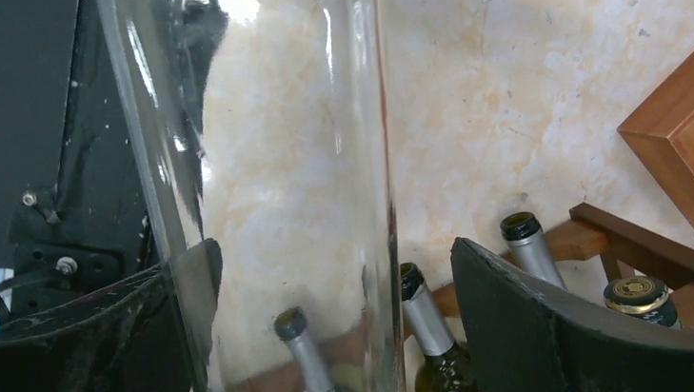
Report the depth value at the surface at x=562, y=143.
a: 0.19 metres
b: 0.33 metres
b
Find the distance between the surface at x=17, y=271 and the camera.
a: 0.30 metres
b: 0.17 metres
a
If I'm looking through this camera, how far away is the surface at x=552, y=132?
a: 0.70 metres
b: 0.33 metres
b
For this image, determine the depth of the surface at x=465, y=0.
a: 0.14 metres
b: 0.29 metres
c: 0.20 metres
b
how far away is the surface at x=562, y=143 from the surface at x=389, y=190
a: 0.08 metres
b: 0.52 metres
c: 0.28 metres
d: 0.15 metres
d
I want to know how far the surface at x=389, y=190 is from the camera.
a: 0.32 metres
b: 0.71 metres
a
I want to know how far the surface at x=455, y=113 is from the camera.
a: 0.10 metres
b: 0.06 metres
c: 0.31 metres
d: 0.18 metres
c
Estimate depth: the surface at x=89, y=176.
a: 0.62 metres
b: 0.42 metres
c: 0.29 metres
c
